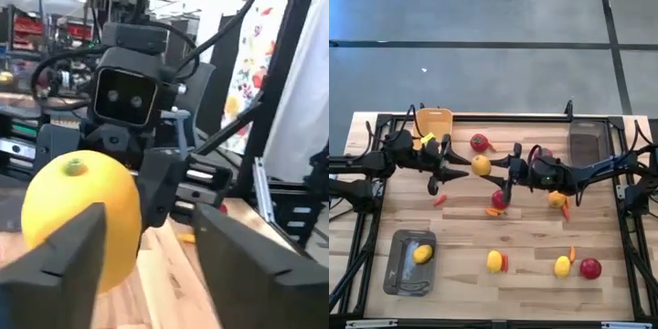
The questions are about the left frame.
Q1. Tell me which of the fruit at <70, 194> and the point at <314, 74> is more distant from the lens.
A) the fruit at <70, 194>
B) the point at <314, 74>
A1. B) the point at <314, 74>

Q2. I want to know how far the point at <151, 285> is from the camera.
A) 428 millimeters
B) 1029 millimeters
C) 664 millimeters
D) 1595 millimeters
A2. A) 428 millimeters

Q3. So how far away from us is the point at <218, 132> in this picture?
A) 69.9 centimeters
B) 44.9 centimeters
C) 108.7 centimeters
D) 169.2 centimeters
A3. A) 69.9 centimeters

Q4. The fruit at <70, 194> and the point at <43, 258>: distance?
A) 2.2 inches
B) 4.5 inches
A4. A) 2.2 inches

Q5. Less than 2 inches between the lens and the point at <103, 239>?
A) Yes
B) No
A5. B) No

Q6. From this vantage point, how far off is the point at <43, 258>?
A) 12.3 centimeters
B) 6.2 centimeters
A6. B) 6.2 centimeters

